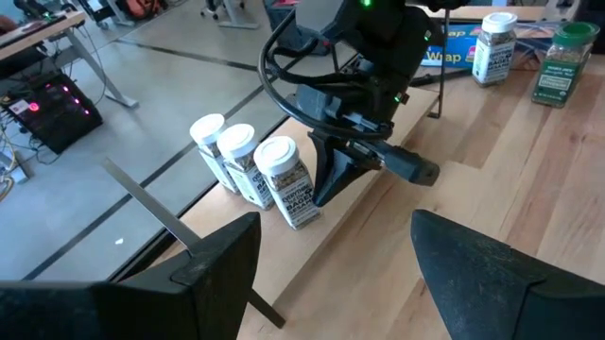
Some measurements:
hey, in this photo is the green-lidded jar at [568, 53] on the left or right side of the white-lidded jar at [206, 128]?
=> right
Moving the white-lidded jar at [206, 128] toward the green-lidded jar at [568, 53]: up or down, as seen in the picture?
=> up
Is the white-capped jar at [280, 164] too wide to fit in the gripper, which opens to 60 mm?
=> no
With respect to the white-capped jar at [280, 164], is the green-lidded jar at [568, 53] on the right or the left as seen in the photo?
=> right
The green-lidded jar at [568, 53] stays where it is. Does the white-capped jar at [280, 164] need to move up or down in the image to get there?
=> up
